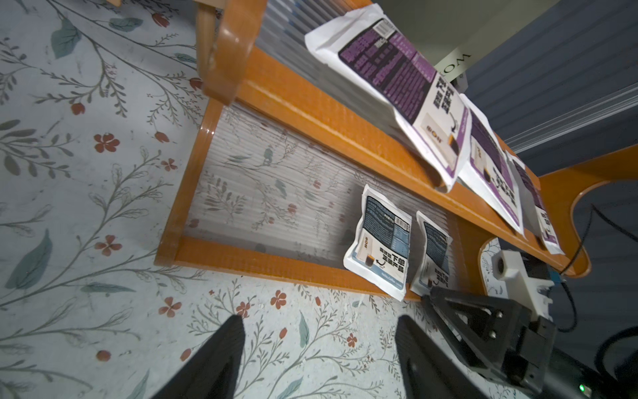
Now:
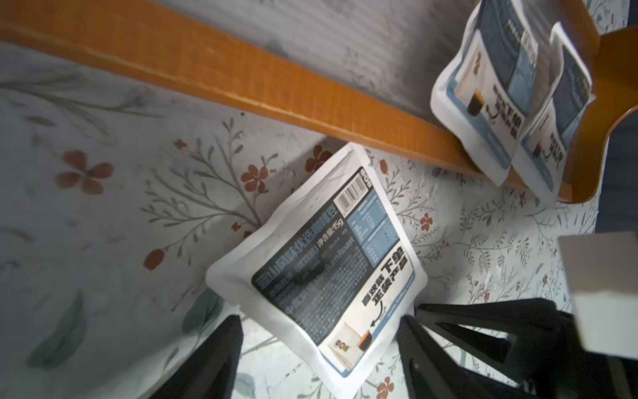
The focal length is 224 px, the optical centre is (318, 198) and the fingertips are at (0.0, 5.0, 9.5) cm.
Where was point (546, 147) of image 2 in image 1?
[434, 278]
